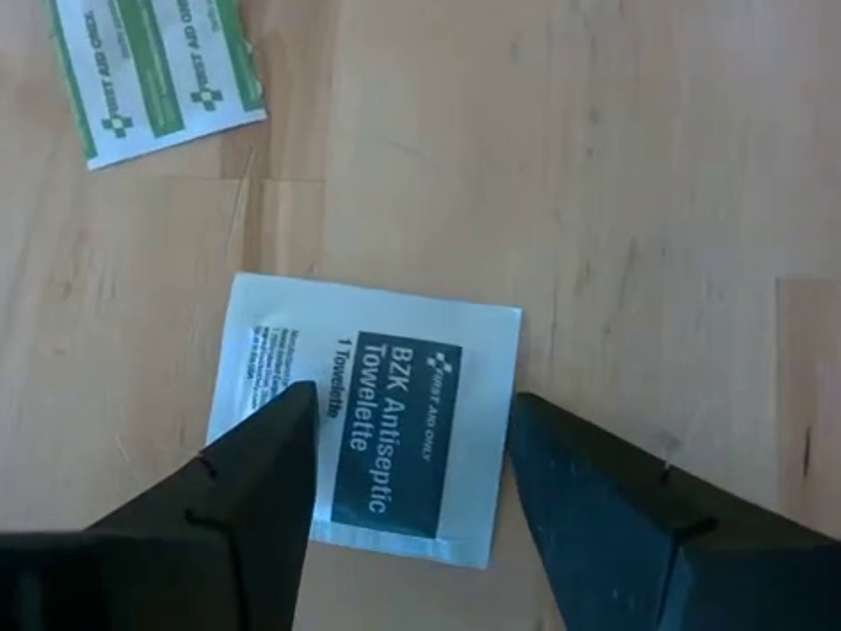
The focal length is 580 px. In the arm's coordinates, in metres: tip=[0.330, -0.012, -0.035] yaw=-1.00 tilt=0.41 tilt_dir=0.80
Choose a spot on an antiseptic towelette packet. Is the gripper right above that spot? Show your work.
Antiseptic towelette packet: at (368, 418)
Going straight down, the gripper lands at: (417, 415)
Error right in the image ~ -0.010 m
Error up in the image ~ -0.001 m
Image right, in the arm's axes = (cos(yaw), sin(yaw)) = (cos(-1.00), sin(-1.00)) = (0.540, -0.841)
Image up, in the arm's axes = (-sin(yaw), cos(yaw)) = (0.841, 0.540)
Move = error right * image right + error up * image up = -0.010 * (0.540, -0.841) + (-0.001) * (0.841, 0.540) = (-0.006, 0.008) m
New position = tip + move = (0.330, -0.012) + (-0.006, 0.008) = (0.324, -0.004) m
Length of the move = sqrt((-0.006)**2 + 0.008**2) = 0.010 m
Lined up (within 0.02 m)? 0.010 < 0.02, so yes
